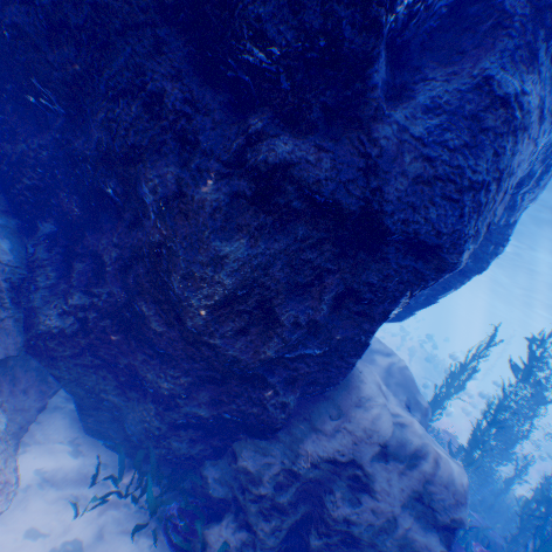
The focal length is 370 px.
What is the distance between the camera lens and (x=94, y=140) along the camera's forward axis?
4.20m

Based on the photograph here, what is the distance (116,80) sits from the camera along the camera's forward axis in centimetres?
376

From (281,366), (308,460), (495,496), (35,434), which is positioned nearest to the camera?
(281,366)

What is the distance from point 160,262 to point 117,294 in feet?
3.40

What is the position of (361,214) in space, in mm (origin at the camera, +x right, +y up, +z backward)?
(832, 578, -3553)

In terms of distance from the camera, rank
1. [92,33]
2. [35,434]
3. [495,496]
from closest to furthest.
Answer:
1. [92,33]
2. [35,434]
3. [495,496]

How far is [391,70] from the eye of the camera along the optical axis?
377cm

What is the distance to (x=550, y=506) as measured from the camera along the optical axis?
27.1 ft

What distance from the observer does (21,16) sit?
12.3 ft

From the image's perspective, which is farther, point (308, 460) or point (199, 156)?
point (308, 460)

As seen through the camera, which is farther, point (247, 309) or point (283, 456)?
point (283, 456)

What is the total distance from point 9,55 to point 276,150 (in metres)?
2.88

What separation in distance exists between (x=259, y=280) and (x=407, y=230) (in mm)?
1542

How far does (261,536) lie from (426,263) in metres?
4.09

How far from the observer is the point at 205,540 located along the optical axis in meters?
4.61

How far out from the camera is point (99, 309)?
15.2 feet

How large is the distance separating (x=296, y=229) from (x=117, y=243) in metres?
2.23

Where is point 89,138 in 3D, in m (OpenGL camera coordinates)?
(-1.97, 1.45, -4.25)

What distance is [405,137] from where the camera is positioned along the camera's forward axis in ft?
11.7

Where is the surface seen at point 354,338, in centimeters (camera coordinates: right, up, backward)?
(96, -76, -440)

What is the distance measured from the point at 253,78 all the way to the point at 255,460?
4.53 meters

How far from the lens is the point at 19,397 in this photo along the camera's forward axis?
511 cm

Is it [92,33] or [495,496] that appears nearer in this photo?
[92,33]
